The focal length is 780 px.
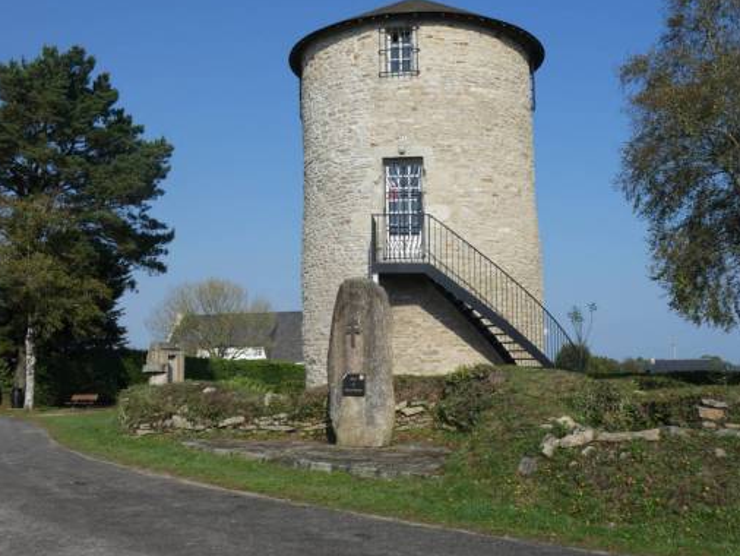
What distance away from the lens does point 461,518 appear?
7.90 m

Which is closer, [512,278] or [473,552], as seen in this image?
[473,552]

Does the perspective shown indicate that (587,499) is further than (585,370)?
No

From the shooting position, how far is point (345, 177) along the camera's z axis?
18646 millimetres

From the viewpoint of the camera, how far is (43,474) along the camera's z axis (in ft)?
37.3

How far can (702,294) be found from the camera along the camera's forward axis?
16114 mm

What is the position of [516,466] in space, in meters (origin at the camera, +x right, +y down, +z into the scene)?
(1.74, 2.23, 9.24)

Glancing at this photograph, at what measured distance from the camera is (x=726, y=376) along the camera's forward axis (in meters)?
16.2

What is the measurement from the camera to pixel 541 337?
18.3 m

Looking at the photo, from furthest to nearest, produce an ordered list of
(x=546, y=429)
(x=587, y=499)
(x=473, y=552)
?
1. (x=546, y=429)
2. (x=587, y=499)
3. (x=473, y=552)

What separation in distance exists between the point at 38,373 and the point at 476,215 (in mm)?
19196

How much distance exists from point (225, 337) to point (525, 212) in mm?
38002

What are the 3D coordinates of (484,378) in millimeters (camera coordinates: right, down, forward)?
(1968, 1715, 13352)

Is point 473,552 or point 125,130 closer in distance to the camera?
point 473,552

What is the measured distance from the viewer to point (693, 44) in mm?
17210

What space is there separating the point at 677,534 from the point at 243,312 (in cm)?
5072

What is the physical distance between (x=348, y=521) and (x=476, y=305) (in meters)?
9.15

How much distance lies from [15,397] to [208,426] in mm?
17919

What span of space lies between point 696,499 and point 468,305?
9278 mm

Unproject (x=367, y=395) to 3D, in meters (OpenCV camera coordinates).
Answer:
(-0.03, 1.89, 12.55)

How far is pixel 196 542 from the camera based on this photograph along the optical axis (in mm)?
6937

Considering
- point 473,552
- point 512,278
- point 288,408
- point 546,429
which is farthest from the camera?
point 512,278

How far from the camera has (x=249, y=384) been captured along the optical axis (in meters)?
20.7
